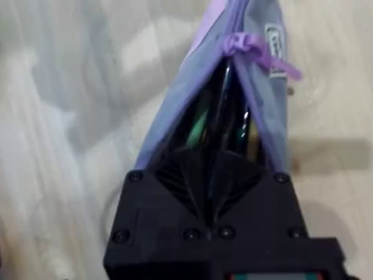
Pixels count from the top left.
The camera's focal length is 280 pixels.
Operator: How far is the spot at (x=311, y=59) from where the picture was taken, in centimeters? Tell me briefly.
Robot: From the viewpoint of this photo, the spot at (x=311, y=59) is 25.9 centimetres away.
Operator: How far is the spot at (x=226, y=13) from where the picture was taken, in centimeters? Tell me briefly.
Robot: From the viewpoint of this photo, the spot at (x=226, y=13) is 20.1 centimetres away.
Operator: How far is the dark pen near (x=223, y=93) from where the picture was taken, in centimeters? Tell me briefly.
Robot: From the viewpoint of this photo, the dark pen near (x=223, y=93) is 19.7 centimetres away.
